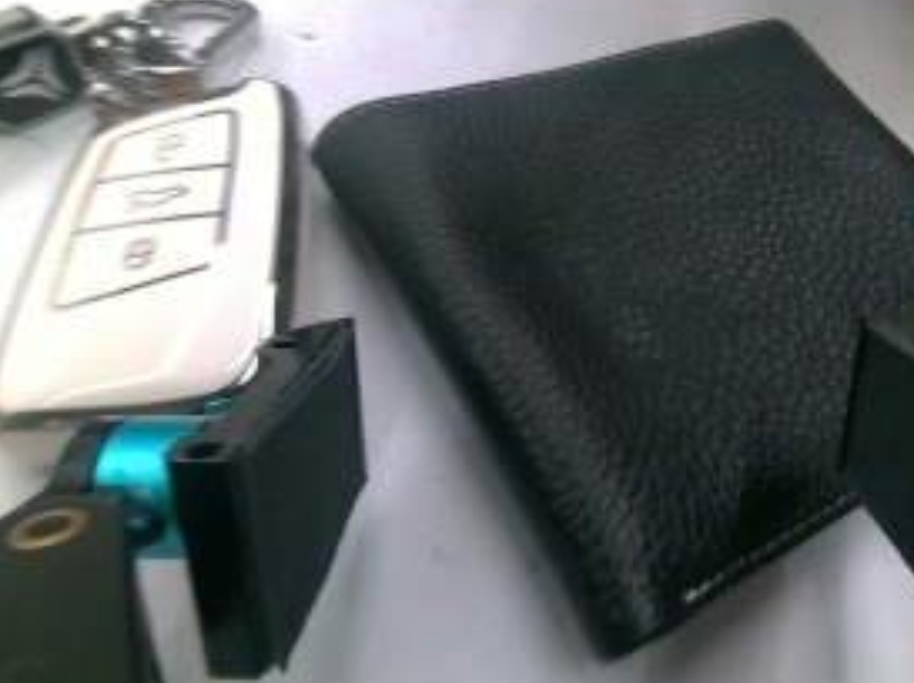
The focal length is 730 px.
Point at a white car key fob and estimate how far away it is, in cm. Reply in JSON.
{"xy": [152, 302], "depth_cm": 10.0}
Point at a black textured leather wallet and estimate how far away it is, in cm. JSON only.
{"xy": [651, 215], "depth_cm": 12.0}
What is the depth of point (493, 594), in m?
0.10
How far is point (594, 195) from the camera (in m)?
0.12
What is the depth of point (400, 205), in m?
0.12
